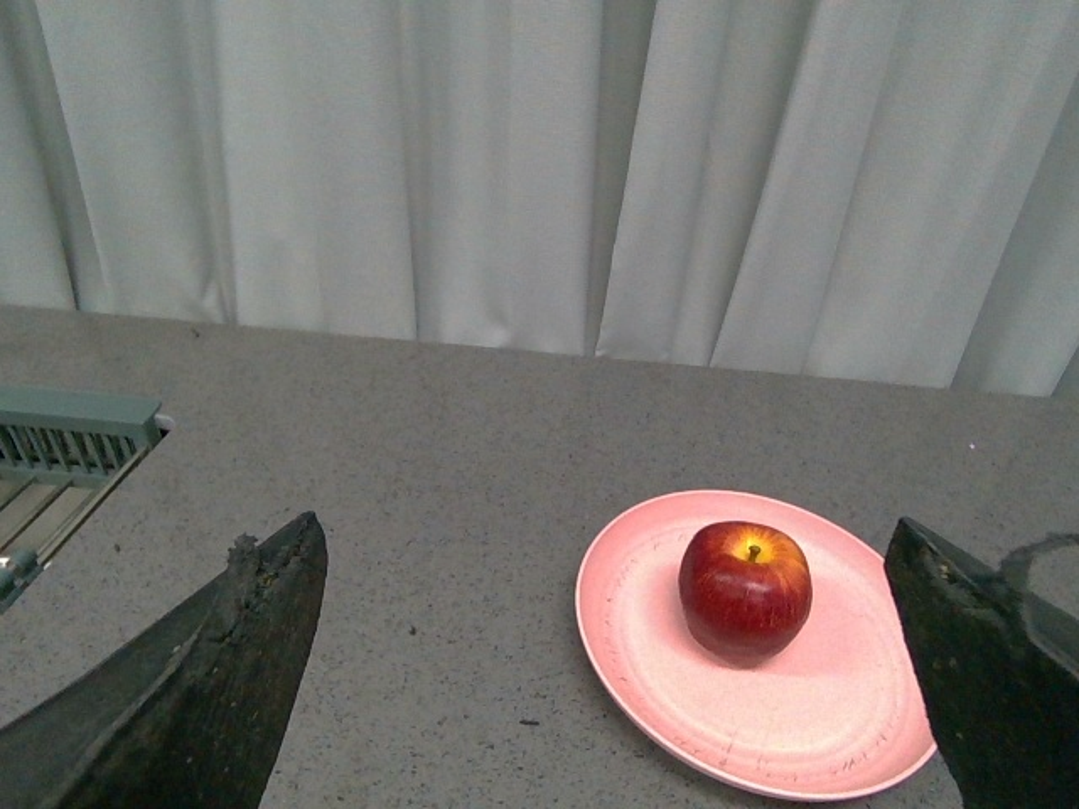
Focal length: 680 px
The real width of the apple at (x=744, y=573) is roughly 2.9 inches.
